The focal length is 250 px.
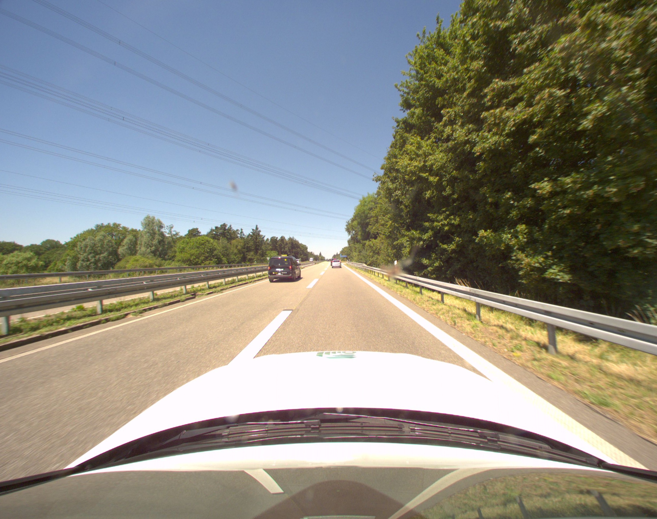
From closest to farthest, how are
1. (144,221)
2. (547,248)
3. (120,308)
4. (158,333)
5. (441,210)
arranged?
(158,333) → (547,248) → (120,308) → (441,210) → (144,221)

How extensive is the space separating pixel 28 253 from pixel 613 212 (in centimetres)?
7849

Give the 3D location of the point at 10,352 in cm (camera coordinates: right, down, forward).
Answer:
(-569, 164, 434)

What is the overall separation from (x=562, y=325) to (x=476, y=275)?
23.3 feet

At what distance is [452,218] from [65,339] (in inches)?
444

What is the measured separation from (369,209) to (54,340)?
4000cm

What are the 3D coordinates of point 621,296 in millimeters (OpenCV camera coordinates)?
(5908, 768, 5040)

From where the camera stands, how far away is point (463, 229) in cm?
972

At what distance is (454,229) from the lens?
10331mm

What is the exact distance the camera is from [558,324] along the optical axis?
364 cm

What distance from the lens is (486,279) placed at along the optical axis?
9.27 meters

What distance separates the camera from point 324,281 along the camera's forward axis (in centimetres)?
1831

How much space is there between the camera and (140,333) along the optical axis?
5.33 metres

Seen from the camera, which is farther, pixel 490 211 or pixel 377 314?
pixel 490 211

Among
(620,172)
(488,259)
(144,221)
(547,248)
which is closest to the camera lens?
(620,172)

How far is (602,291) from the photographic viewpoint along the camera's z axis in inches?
212

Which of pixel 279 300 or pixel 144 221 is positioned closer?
pixel 279 300

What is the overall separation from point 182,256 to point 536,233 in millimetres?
84495

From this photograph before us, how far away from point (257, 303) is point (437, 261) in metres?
8.44

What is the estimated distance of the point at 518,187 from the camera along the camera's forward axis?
7520 mm

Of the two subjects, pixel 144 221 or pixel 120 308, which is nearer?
pixel 120 308

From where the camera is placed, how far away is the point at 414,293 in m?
10.3

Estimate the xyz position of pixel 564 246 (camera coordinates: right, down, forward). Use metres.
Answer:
(5.39, -0.27, 5.73)
